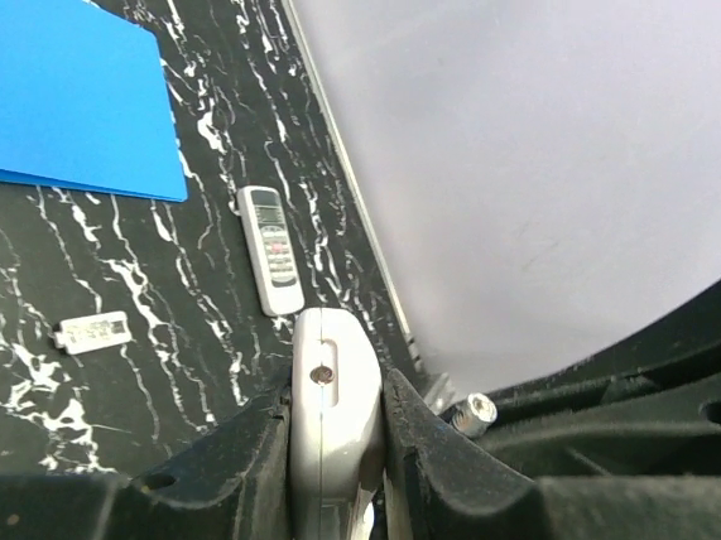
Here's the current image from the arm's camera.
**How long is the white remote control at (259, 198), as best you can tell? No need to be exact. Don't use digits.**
one hundred thirty-four millimetres

